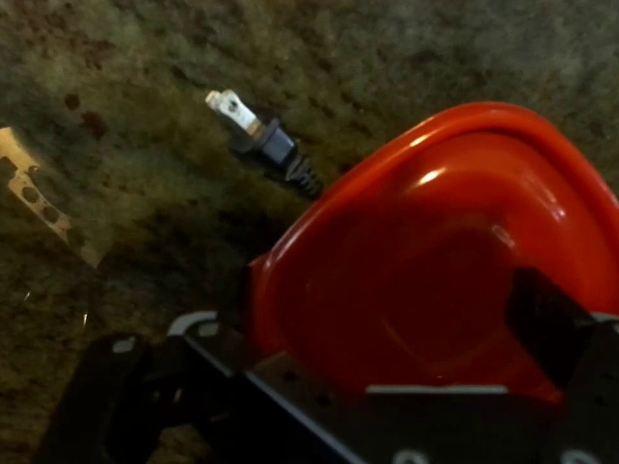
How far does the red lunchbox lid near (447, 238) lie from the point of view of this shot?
From the look of it, the red lunchbox lid near (447, 238) is 20.3 centimeters from the camera.
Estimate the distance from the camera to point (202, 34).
The distance between the lens and point (202, 34) is 17.2 centimeters.
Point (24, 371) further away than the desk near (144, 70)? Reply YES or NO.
YES
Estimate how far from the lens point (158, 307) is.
Relative to the camera, point (158, 307) sits at a depth of 21.2 centimeters.
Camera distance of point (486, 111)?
From the look of it, point (486, 111) is 18.0 centimeters from the camera.
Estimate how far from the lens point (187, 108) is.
The depth of point (187, 108) is 18.1 centimeters.
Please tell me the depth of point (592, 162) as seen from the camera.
The distance from the camera to point (592, 162) is 20.5 centimeters.
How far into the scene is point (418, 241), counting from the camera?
The image puts point (418, 241) at a depth of 20.2 centimeters.
